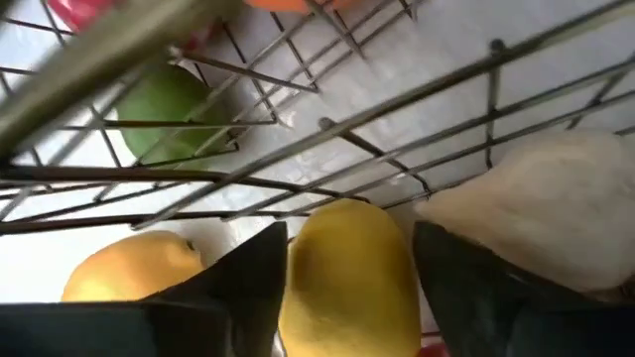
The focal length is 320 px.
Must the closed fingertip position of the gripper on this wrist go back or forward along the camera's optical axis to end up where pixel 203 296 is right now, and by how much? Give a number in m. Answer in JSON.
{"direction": "back", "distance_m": 0.050}

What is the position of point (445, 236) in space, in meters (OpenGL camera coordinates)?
(0.035, -0.015, -0.090)

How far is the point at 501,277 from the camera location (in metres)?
0.07

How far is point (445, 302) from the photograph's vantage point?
3.26 inches

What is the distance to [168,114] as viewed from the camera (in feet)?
0.45

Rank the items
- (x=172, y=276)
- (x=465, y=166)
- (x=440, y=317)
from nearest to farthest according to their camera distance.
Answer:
(x=440, y=317), (x=465, y=166), (x=172, y=276)

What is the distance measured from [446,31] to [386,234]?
0.285ft

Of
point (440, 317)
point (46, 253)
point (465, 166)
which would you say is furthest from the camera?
point (46, 253)

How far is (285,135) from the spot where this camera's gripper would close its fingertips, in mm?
68

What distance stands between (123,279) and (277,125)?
0.10 metres

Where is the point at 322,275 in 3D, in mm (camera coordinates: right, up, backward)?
(1, -28, -97)

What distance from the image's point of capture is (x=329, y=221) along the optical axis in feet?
0.34

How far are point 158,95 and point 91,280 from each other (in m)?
0.09

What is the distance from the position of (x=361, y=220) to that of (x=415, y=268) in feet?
0.09

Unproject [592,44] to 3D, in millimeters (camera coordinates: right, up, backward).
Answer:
(96, 49, -112)

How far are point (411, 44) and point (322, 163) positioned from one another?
0.06m

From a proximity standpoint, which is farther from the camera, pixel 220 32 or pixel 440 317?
pixel 220 32

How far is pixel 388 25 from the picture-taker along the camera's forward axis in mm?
136

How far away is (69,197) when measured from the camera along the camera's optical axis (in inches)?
8.54

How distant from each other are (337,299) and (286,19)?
0.422 feet

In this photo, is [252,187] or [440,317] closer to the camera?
[440,317]

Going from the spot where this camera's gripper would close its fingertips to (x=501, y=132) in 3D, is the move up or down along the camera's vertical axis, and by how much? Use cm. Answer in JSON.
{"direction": "up", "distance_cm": 3.8}

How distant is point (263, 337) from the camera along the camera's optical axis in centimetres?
7.9

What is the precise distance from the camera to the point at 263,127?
6.31 inches

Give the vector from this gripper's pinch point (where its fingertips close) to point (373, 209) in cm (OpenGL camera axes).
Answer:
(0.8, 1.0, -0.1)

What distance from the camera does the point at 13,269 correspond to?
0.800ft

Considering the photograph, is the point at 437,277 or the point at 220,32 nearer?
the point at 437,277
